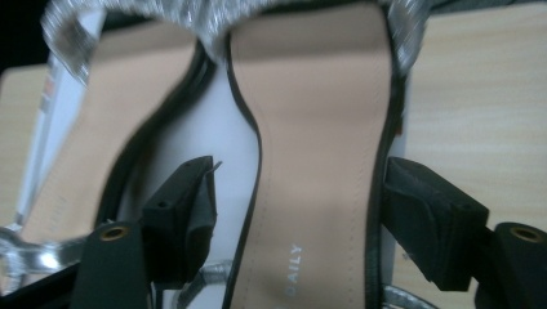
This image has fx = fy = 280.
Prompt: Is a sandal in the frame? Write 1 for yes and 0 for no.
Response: 1

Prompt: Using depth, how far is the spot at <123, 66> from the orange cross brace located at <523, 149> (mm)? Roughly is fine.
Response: I can't spot any orange cross brace.

